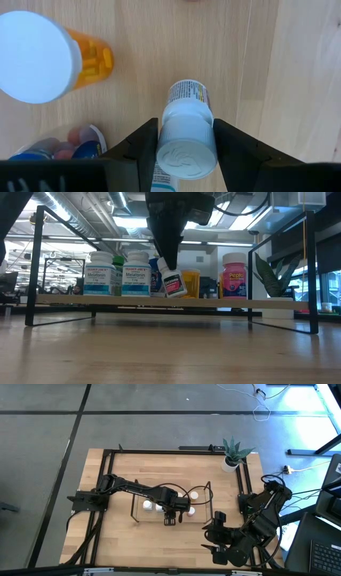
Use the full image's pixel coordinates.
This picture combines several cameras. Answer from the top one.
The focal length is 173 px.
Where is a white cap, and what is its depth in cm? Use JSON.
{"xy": [37, 58], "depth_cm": 8.7}
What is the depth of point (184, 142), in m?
0.088
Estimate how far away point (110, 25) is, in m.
0.148
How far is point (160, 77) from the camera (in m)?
0.155
